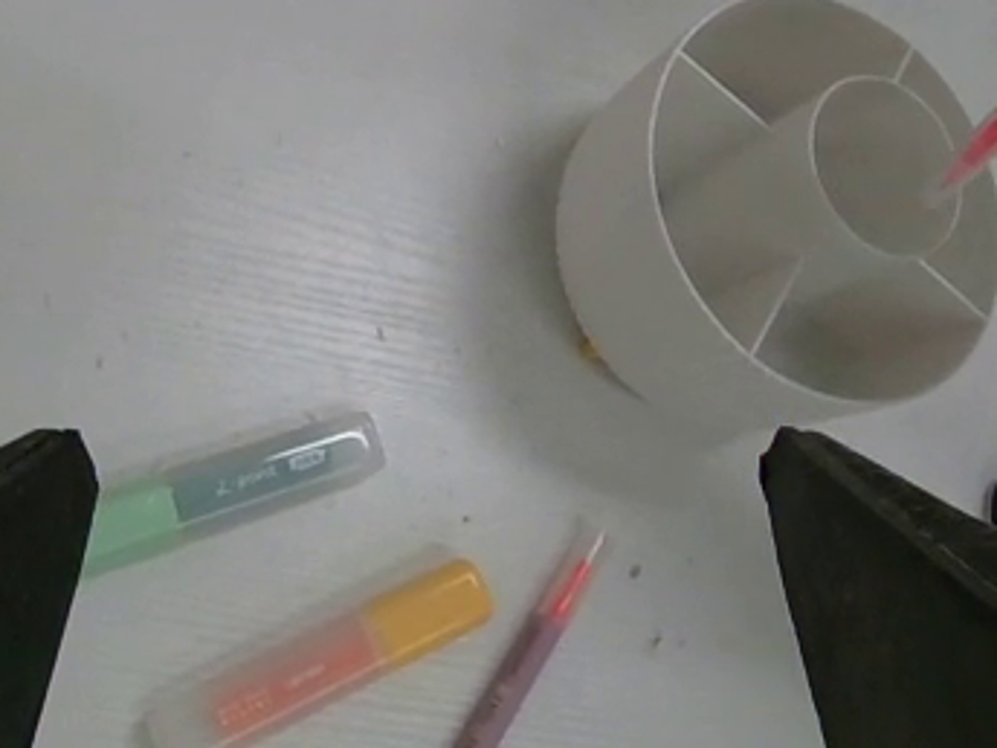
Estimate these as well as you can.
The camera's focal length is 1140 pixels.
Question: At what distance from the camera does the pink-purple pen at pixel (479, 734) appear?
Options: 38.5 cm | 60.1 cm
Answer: 38.5 cm

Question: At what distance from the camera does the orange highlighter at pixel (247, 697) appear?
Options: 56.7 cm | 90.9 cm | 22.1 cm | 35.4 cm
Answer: 35.4 cm

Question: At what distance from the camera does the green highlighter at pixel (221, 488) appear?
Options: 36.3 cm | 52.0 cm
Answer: 36.3 cm

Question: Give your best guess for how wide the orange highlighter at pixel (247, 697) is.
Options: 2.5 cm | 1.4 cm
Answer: 2.5 cm

